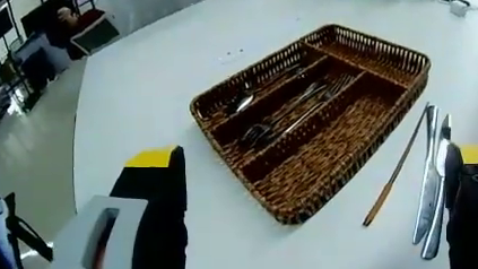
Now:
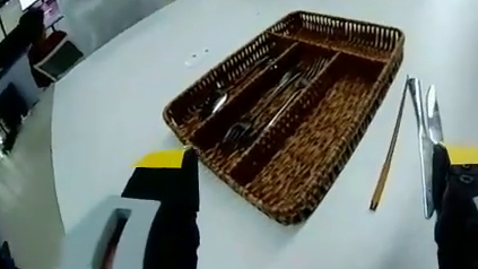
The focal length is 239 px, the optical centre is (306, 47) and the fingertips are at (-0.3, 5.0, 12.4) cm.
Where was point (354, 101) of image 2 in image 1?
[371, 120]
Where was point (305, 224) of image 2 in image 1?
[301, 227]
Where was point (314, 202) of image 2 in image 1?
[313, 209]
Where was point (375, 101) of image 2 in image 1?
[390, 123]
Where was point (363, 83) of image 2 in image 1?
[383, 103]
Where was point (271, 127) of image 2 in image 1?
[288, 133]
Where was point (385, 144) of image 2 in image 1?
[392, 165]
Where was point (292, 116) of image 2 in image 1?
[309, 126]
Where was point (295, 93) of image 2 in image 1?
[317, 104]
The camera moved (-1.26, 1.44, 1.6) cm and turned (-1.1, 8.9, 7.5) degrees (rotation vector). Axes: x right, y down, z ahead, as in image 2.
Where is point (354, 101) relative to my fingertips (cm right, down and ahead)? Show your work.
Same point in image 1: (371, 120)
Lens distortion: too large to triangulate
Depth by eye ≈ 34.3 cm
Right of the camera ≈ 7.1 cm
Down from the camera ≈ 8.0 cm
Offset = (right, down, depth) - fingertips = (7.1, 8.0, 34.3) - (-0.3, 5.0, 12.4) = (7.4, 3.0, 21.9) cm
Would the fingertips close on that exact spot? no
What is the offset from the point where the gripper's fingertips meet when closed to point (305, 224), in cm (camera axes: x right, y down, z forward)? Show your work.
Same point in image 1: (301, 227)
Lens distortion: too large to triangulate
Depth by eye ≈ 20.3 cm
Right of the camera ≈ -0.1 cm
Down from the camera ≈ 18.8 cm
Offset = (right, down, depth) - fingertips = (-0.1, 18.8, 20.3) - (-0.3, 5.0, 12.4) = (0.2, 13.8, 7.9) cm
Would the fingertips close on that exact spot? no
